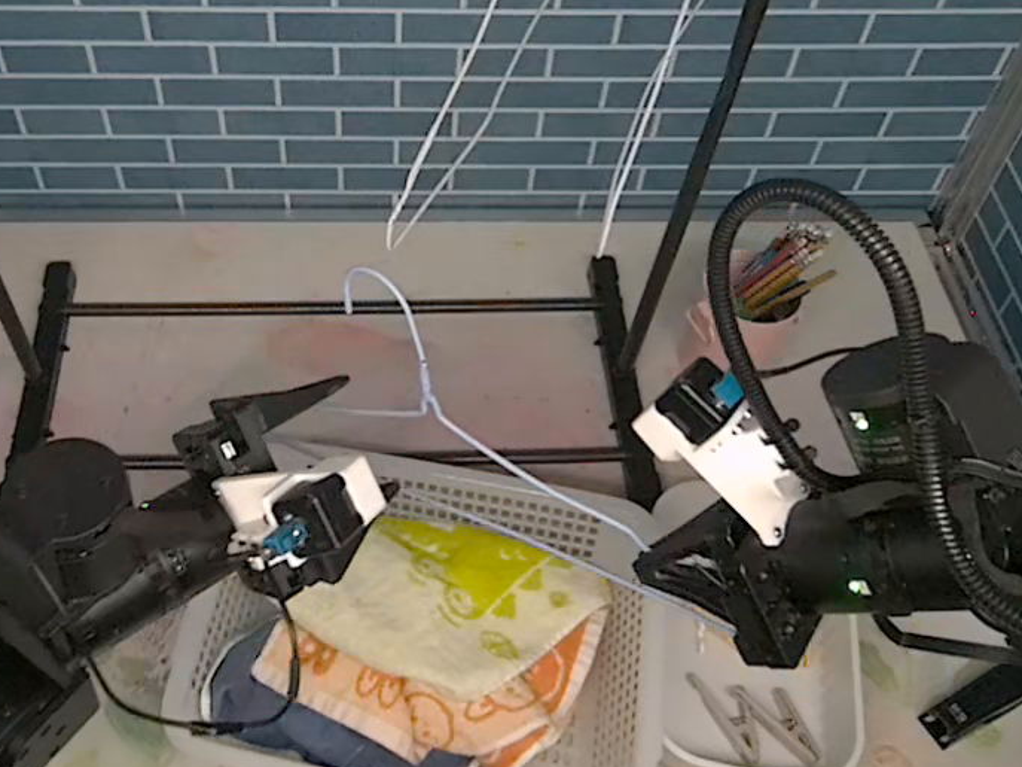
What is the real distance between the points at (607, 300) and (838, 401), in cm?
66.0
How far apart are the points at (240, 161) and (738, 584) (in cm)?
82.6
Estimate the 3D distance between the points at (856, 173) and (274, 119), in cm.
66.1
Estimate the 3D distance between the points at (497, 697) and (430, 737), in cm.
6.0
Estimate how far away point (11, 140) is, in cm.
118.4
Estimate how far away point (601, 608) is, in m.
0.878
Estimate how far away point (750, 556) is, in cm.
53.3
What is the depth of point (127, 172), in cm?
123.1
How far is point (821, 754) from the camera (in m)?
0.856
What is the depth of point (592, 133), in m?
1.187
